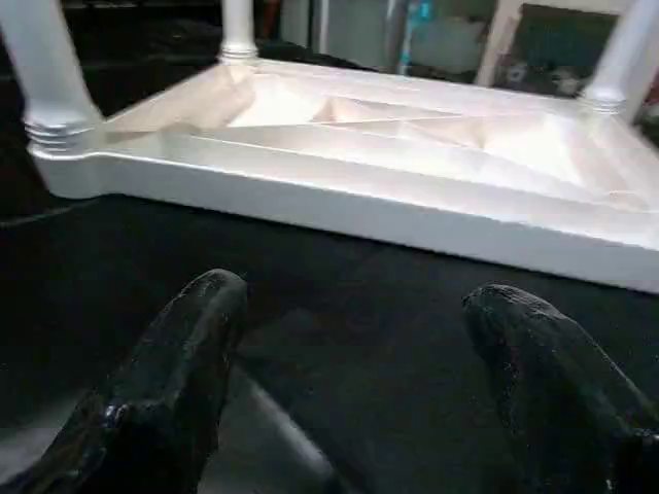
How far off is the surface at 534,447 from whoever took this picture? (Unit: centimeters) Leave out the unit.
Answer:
7.2
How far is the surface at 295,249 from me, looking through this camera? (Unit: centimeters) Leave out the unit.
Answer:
27.3
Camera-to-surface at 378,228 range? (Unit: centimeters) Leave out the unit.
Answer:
28.5
